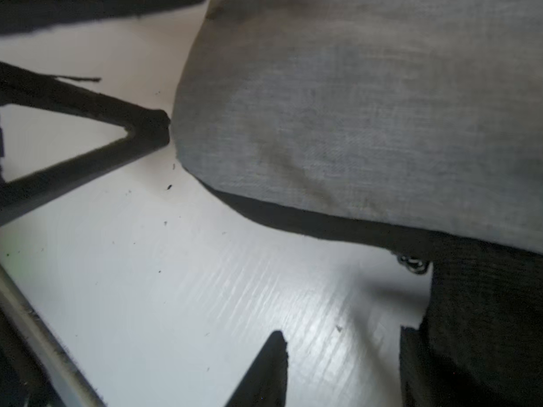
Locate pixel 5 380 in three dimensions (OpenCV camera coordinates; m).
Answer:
(-0.153, 0.097, 0.220)

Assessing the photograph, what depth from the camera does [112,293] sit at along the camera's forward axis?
207 mm

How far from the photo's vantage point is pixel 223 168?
0.368 feet

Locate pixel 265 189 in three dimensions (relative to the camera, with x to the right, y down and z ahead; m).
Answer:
(-0.001, -0.005, 0.104)

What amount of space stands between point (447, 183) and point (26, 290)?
0.931 feet

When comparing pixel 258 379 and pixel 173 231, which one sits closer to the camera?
pixel 258 379

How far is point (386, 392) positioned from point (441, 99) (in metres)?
0.108

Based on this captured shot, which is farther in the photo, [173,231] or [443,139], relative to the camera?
[173,231]

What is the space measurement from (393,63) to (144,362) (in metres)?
0.189

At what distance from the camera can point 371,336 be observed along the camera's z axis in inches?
4.95

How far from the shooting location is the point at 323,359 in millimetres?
135

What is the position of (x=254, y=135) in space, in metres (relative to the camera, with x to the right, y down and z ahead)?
(-0.005, -0.022, 0.106)

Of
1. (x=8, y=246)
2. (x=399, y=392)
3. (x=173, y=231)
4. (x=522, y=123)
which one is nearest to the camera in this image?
(x=522, y=123)

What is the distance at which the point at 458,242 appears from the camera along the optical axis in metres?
0.075

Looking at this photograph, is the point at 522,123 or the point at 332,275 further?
the point at 332,275

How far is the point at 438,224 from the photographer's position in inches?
3.00

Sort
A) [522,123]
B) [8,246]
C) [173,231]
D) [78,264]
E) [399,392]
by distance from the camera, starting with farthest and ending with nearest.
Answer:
[8,246] > [78,264] > [173,231] > [399,392] > [522,123]

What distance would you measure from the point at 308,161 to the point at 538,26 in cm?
7.8

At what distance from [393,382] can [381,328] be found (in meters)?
0.019

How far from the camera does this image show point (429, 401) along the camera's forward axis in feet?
0.211

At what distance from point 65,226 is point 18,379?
86 mm

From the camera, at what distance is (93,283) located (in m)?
0.218

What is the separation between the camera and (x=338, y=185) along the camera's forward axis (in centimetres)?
9.0
